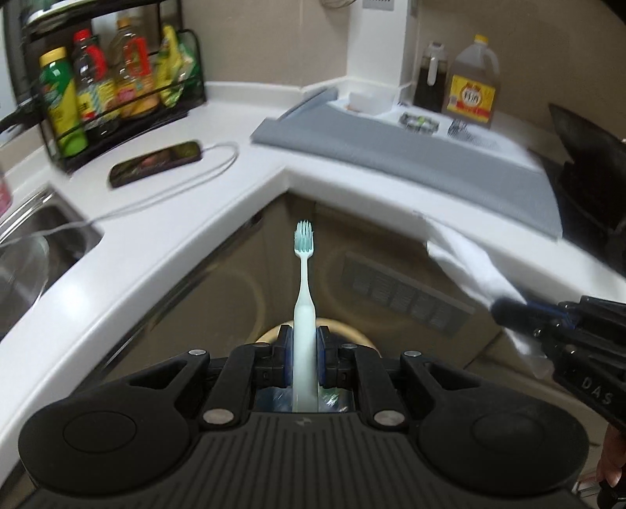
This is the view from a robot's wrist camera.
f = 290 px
Q1. From where the camera stands, is the spot at pixel <148, 279> or the spot at pixel <430, 428> closer?
A1. The spot at pixel <430, 428>

Q2. Can you tell how far the spot at pixel <409, 230> is from the camera (millimetres)? No need to be exact.
A2. 350 mm

Q3. What is the direct line distance between the white L-shaped counter at <164, 250> and the spot at pixel <178, 102> (millimetres)? No need to be exact. Write 'can't see it' for anything that's not in the picture.
A3. 516 mm

Q4. Where along the depth axis is the oil jug at <472, 90>, counting from the camera (millimetres)? No need to be exact. Write 'can't see it' for anything that's not in the picture.
A4. 539 mm

Q5. Where in the image do you see the sink, and how far from the camera (in millimetres)? Write 'can't see it' for anything that's not in the picture.
A5. <65, 236>, 320 mm

Q6. At which pixel can you see a grey mat, and how far away, in millimetres? Write 'can't see it' for anything that's not in the picture.
A6. <411, 153>, 409 mm

